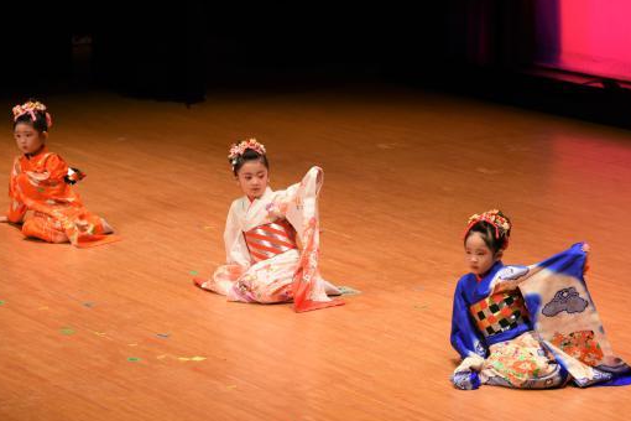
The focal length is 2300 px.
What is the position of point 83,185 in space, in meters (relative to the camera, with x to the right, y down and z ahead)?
(-1.25, -0.14, 12.39)

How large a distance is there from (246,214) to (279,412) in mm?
2006

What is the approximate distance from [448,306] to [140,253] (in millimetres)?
1722

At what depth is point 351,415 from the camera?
24.4 ft

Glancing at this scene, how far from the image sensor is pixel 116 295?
9.42m

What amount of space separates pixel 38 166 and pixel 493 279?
356 cm

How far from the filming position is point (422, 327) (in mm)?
8871

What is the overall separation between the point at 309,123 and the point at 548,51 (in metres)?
2.10

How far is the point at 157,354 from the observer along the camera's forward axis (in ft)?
27.4

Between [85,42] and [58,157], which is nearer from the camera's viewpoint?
[58,157]

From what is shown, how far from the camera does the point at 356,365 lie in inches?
322

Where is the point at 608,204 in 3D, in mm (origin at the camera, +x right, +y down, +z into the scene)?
(1558, -30, 12241)

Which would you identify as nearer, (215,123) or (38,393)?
(38,393)

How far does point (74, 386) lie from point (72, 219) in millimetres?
2870

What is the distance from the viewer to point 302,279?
29.8 ft

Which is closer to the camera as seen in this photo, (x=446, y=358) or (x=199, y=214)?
(x=446, y=358)

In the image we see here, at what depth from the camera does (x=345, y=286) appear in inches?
382

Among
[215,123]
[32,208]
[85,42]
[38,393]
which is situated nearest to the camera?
[38,393]

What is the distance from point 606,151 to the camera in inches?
569

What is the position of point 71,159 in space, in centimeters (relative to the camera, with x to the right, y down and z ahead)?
(-142, -30, 1341)

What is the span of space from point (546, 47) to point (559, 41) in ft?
0.78

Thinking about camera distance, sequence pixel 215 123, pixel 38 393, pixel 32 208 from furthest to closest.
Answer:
pixel 215 123, pixel 32 208, pixel 38 393

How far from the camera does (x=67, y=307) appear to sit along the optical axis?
918cm
